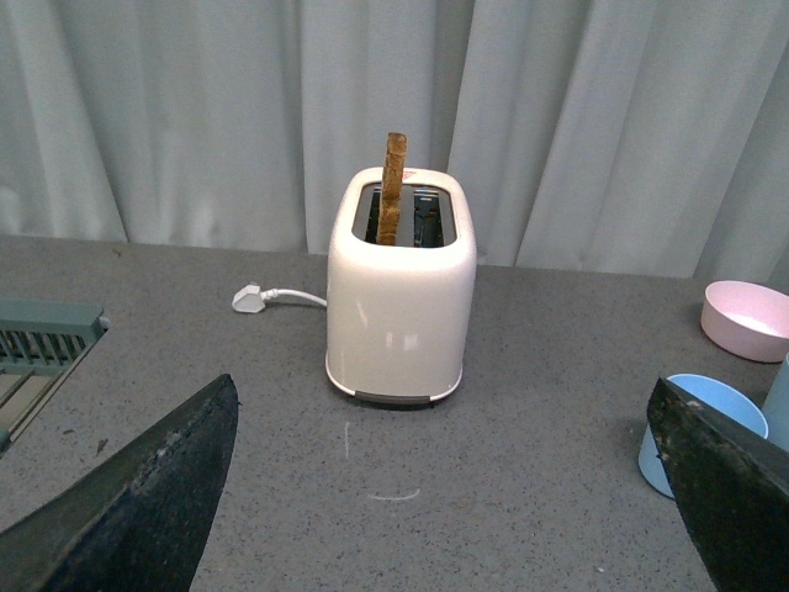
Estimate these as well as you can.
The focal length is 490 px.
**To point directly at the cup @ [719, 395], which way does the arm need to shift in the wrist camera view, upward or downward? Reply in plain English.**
Shift down, then it points at the cup @ [719, 395].

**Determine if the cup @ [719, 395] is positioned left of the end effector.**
Nope

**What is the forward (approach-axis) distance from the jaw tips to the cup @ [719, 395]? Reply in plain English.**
Still 232 mm.

